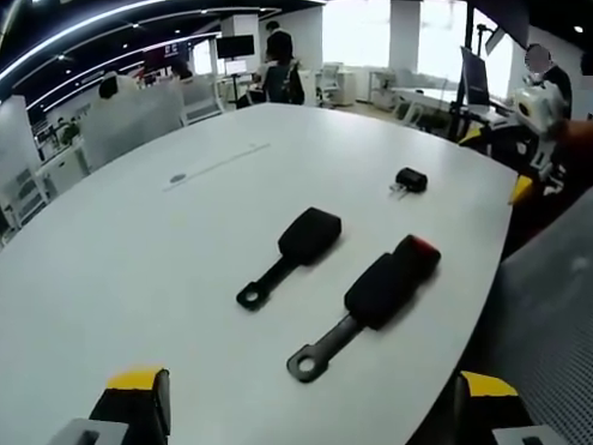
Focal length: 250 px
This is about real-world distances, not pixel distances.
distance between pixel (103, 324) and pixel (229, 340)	7.2 inches
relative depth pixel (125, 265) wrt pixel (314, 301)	2.5 inches
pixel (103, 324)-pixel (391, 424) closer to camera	Pixel (391, 424)
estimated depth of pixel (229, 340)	8.7 inches
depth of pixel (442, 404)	6.0 inches
